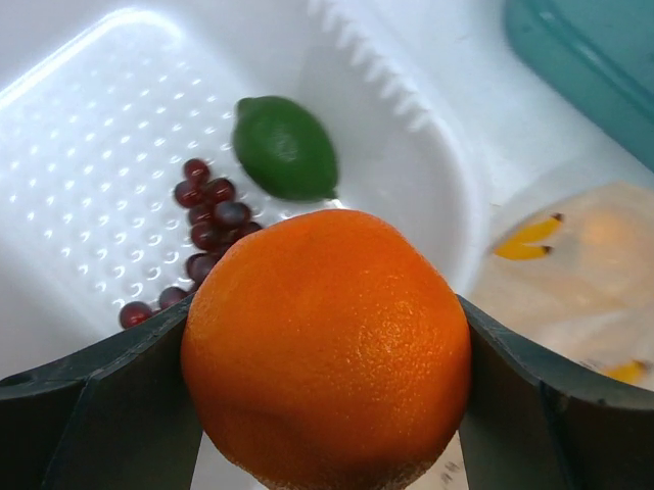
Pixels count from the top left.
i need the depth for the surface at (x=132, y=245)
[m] 0.340 m
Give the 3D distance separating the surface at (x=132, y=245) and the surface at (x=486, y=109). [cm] 31.7 cm
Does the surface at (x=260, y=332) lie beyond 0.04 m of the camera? Yes
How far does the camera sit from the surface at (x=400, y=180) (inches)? 10.9 in
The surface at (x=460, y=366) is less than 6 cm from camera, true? No
